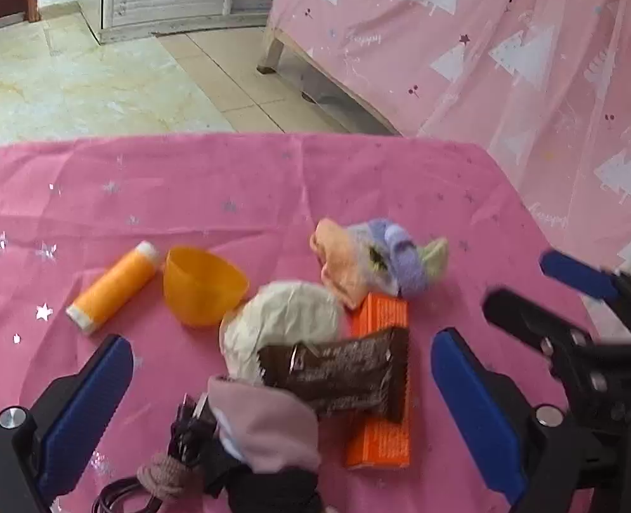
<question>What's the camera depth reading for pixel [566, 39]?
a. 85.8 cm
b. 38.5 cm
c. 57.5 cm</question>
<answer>a</answer>
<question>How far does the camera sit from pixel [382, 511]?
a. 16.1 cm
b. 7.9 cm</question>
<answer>a</answer>
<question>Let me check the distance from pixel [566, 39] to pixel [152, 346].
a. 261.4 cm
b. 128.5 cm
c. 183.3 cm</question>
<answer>b</answer>
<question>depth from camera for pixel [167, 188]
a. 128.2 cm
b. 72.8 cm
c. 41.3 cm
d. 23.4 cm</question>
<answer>d</answer>
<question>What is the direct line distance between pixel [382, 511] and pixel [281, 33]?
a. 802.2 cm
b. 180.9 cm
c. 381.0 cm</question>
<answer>b</answer>
